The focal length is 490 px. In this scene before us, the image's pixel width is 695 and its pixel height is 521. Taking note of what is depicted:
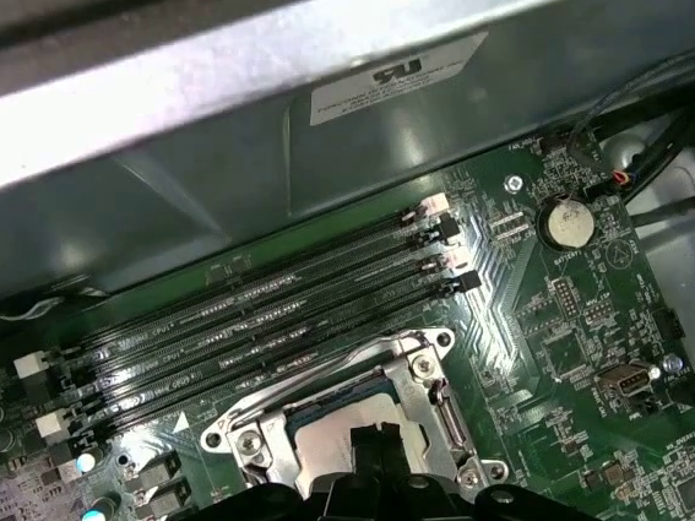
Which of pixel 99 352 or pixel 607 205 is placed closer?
pixel 99 352

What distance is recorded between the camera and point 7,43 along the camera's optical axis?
0.036 metres

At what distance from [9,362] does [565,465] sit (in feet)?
0.701

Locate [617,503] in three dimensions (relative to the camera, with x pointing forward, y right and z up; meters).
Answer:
(0.195, 0.109, -0.098)

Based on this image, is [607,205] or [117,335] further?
[607,205]

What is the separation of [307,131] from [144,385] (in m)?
0.129

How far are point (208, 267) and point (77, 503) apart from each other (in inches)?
3.73

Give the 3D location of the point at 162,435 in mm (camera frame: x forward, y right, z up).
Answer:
(176, -67, -64)

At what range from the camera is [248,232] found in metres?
0.172

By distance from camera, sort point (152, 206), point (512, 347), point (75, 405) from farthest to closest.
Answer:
point (512, 347)
point (75, 405)
point (152, 206)

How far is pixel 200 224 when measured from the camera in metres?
0.135

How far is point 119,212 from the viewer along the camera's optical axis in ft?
0.325

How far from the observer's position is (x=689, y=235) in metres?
0.223

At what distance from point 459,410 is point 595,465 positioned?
0.064m

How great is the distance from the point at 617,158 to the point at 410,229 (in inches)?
4.30

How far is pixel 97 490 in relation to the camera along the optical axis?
17.2cm

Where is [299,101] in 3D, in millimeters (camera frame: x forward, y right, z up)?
(74, -7, 24)

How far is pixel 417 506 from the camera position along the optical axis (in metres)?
0.099

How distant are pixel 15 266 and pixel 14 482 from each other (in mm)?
104

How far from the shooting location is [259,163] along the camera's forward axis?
97mm

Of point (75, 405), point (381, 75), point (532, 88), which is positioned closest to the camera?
point (381, 75)

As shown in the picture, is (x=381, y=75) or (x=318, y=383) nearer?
(x=381, y=75)

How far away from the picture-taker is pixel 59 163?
3.6cm
